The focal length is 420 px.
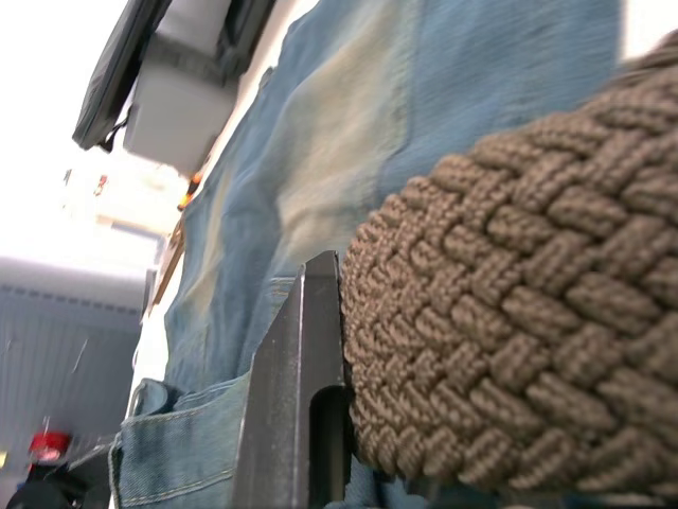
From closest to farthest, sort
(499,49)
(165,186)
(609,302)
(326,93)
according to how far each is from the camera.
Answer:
(609,302), (499,49), (326,93), (165,186)

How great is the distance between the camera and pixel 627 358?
0.047m

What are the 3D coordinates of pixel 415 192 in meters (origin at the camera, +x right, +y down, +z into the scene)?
(0.012, -0.009, 0.065)

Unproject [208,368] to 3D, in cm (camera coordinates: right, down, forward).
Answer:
(-8.1, 7.2, 25.3)

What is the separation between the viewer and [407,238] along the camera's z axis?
63 mm

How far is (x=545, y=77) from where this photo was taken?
105mm

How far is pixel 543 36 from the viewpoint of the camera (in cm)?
11.0

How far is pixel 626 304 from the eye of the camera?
48mm

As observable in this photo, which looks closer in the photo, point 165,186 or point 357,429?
point 357,429

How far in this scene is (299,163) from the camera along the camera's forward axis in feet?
0.750

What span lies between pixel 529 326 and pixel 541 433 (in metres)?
0.013

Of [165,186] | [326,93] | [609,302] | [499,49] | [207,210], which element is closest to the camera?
[609,302]

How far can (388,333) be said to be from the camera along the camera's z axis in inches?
2.40

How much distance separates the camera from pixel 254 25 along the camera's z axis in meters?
0.536

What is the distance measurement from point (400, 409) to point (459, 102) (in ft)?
0.351

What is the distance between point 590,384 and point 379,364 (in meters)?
0.027

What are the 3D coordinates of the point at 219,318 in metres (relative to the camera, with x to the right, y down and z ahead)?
(-0.070, 0.040, 0.242)

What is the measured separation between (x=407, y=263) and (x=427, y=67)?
0.389 ft

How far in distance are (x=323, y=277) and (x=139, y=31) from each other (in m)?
0.576

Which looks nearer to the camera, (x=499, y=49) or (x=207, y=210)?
(x=499, y=49)

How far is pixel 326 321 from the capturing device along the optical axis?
6.8cm

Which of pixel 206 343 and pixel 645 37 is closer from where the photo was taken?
pixel 645 37
